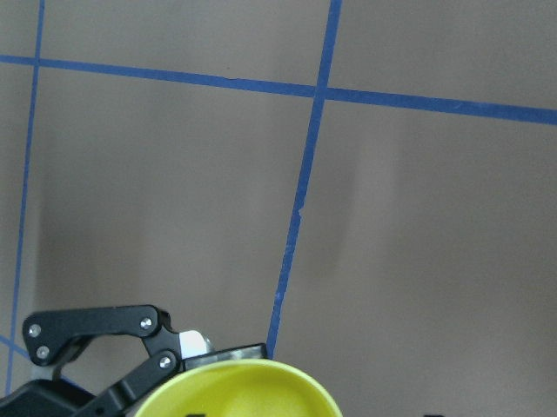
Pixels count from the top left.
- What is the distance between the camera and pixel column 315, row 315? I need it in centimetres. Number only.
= 36.1
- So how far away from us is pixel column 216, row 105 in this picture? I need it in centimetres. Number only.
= 39.5
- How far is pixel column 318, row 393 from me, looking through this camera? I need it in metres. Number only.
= 0.183
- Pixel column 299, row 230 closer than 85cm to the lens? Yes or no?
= Yes.
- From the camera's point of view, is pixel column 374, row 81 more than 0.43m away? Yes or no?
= No.
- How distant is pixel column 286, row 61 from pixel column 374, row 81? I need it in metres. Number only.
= 0.083
